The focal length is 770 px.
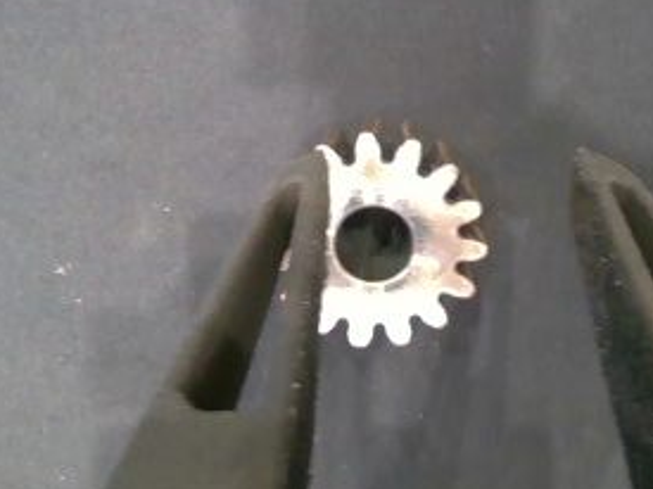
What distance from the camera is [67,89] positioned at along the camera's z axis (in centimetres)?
16.9

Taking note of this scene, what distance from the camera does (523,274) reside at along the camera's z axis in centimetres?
17.2

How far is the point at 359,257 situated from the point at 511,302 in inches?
1.44

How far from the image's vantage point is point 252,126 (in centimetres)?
16.8

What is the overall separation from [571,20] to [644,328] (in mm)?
89

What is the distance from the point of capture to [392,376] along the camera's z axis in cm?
18.3

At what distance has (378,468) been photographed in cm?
19.0

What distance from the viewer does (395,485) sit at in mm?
191

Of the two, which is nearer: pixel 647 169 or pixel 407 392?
pixel 647 169

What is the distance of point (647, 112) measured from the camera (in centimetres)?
15.9

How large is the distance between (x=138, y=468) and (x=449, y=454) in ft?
0.416

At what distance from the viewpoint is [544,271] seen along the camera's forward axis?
0.562ft

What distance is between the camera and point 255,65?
0.164 metres

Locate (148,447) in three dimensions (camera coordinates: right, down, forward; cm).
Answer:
(-1.7, 1.9, 7.5)

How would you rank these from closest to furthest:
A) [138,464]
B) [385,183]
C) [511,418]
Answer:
[138,464]
[385,183]
[511,418]

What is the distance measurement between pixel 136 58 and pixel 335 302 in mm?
68

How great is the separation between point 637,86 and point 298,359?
110 mm

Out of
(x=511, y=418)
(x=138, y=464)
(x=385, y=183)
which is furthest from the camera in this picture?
(x=511, y=418)

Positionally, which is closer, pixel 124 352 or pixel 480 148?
pixel 480 148

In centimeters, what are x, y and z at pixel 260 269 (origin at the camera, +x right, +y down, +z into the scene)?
(-0.8, 0.3, 10.0)

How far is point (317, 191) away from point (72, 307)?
94 mm

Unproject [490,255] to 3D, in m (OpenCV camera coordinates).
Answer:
(0.037, 0.002, 0.171)

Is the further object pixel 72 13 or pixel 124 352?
pixel 124 352
